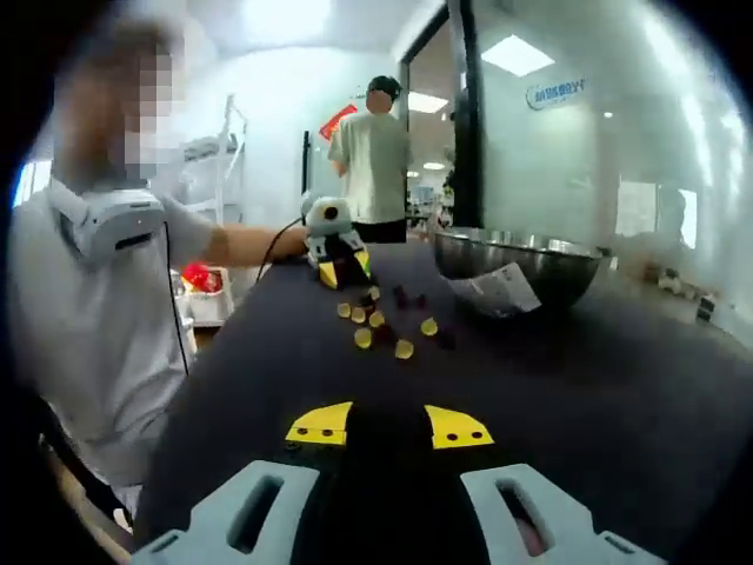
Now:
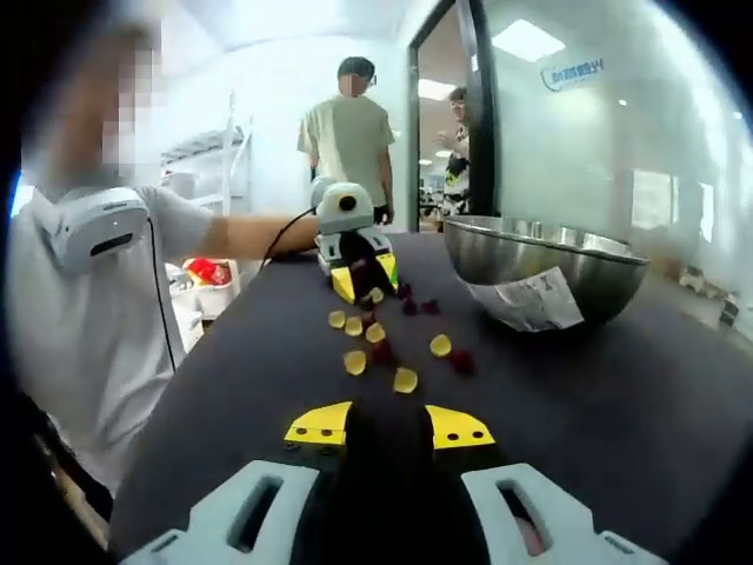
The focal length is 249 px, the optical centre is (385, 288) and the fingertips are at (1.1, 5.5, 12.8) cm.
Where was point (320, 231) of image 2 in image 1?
[309, 234]
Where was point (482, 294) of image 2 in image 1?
[460, 287]
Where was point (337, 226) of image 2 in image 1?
[322, 231]
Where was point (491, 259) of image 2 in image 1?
[467, 259]
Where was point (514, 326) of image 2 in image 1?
[488, 313]
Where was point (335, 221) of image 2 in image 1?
[321, 227]
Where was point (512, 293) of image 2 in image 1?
[482, 285]
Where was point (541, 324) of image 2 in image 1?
[508, 309]
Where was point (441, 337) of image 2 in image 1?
[429, 320]
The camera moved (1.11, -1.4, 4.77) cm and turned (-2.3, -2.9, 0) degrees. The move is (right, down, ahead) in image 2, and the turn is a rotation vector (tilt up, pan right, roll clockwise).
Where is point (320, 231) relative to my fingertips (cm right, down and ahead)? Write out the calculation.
Same point in image 1: (309, 234)
Lens distortion: small
Corrected for the turn = (309, 234) rotated by (2.3, 2.9, 0) degrees = (322, 224)
Parallax in y = 224 - 231 = -7 px, too small to triangulate
Depth ≈ 33.7 cm
Right of the camera ≈ -9.1 cm
Down from the camera ≈ -8.1 cm
From the fingertips = (right, down, depth) - fingertips = (-9.1, -8.1, 33.7) - (1.1, 5.5, 12.8) = (-10.2, -13.6, 20.9) cm
Between the fingers? no
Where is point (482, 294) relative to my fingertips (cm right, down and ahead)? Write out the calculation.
Same point in image 1: (460, 287)
Lens distortion: small
Corrected for the turn = (460, 287) rotated by (2.3, 2.9, 0) degrees = (474, 277)
Parallax in y = 277 - 294 = -17 px
Pixels from centre = 277 - 288 = -11 px
Depth = (focal length × move down - pixels from centre × move ahead) / parallax = (249 × (-1.4) - (-11) × 4.77) / (-17) = (-348.6 - (-52.47)) / (-17) = -296.13 / (-17) = 17.4 cm
Right of the camera ≈ 7.2 cm
Down from the camera ≈ 0.5 cm
From the fingertips = (right, down, depth) - fingertips = (7.2, 0.5, 17.4) - (1.1, 5.5, 12.8) = (6.1, -5.0, 4.6) cm
Between the fingers? no
